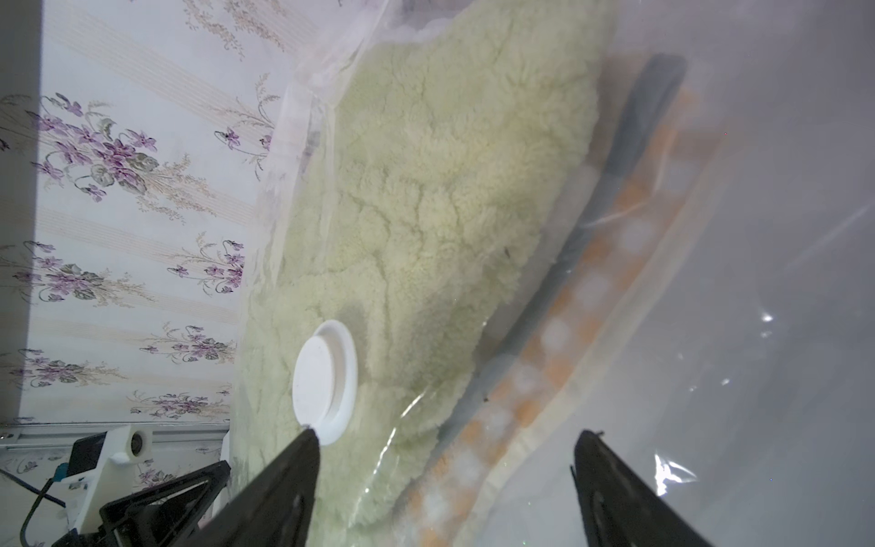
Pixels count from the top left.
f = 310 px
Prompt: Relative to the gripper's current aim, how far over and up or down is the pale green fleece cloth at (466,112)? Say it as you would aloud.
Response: ten millimetres to the right, eighty-six millimetres up

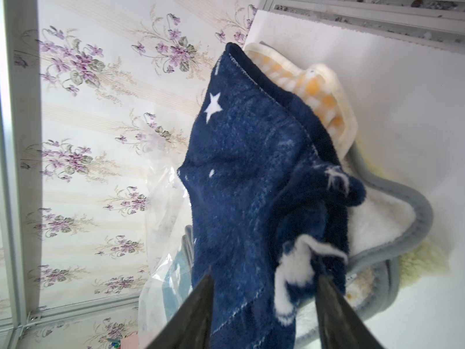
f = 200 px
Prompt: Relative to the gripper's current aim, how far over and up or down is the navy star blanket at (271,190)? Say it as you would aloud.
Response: seven millimetres to the right, thirteen millimetres up

